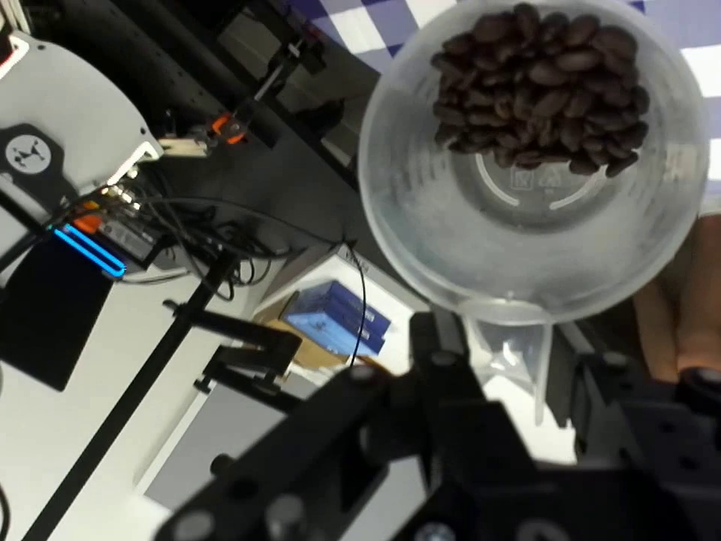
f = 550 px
(1) If I'm looking through this camera, how far away is the surface at 85,324?
Solution: ~80.8 centimetres
(2) If I'm looking through this camera, how far away is the surface at 450,352?
Solution: ~13.0 centimetres
(3) If I'm looking through this camera, how far away is the surface at 369,421?
Solution: ~11.1 centimetres
(4) If I'm looking through this camera, how far away is the surface at 643,418?
Solution: ~9.7 centimetres
(5) If I'm looking through this camera, how far away is the surface at 202,308?
Solution: ~78.5 centimetres
